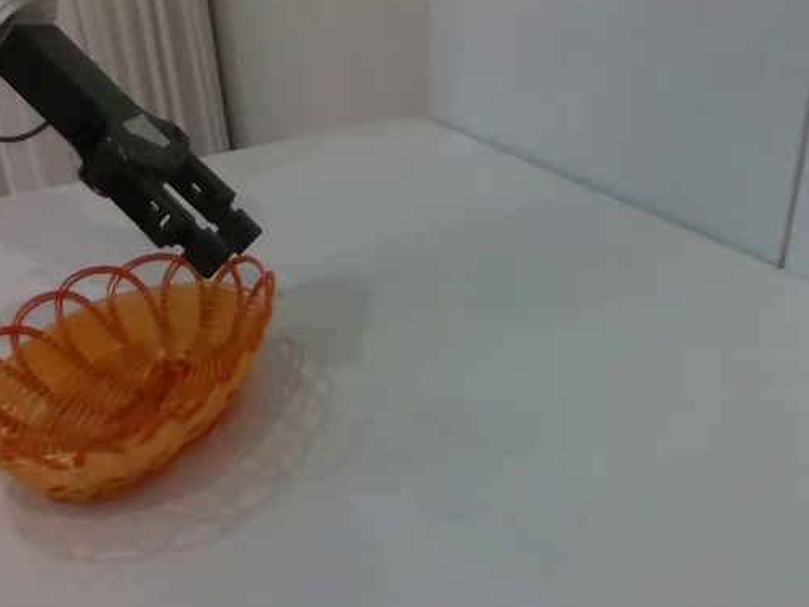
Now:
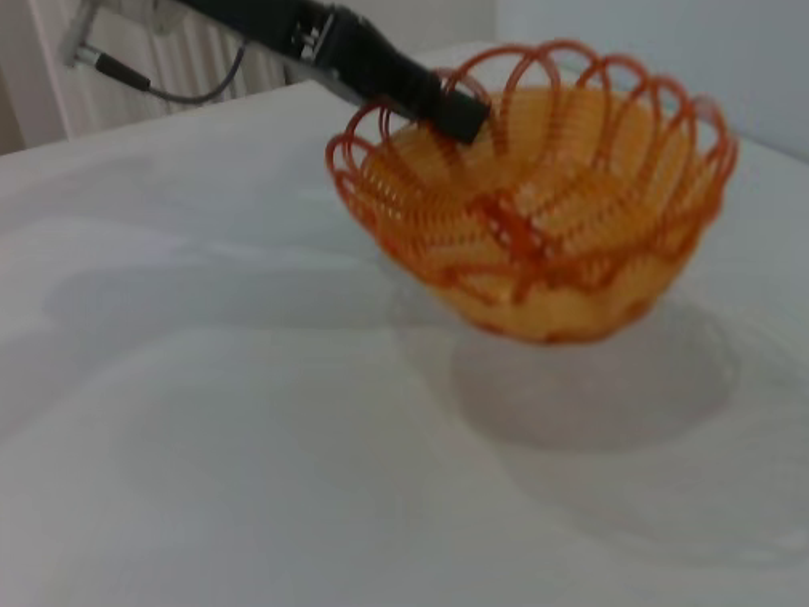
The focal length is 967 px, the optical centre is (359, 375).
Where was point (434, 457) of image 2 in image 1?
[362, 497]
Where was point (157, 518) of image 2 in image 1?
[94, 552]
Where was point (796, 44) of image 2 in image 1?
[700, 128]
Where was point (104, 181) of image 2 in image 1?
[51, 235]
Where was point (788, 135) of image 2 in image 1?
[694, 211]
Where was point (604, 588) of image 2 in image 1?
out of view
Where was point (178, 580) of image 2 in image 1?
out of view
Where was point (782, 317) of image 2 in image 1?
[682, 375]
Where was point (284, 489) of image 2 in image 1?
[218, 526]
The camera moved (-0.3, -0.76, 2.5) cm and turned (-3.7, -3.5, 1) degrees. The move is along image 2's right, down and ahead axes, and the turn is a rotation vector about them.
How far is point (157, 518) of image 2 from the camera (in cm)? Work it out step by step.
In image 1: (94, 552)
Lens distortion: small
Without the rotation = (94, 552) rotated by (3.7, 3.5, -1) degrees = (161, 490)
Shift in y = 490 - 518 = -28 px
Pixels from centre = 490 - 375 = 115 px
Depth = (focal length × move down - pixels from centre × move ahead) / shift = (967 × (-0.76) - 115 × 2.5) / (-28) = (-734.92 - 287.5) / (-28) = -1022.42 / (-28) = 36.5 cm
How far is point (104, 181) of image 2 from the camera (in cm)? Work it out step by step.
In image 1: (51, 235)
Lens distortion: small
Without the rotation = (51, 235) rotated by (3.7, 3.5, -1) degrees = (109, 178)
Shift in x = 109 - 104 = 5 px, too small to triangulate
Estimated depth ≈ 65.4 cm
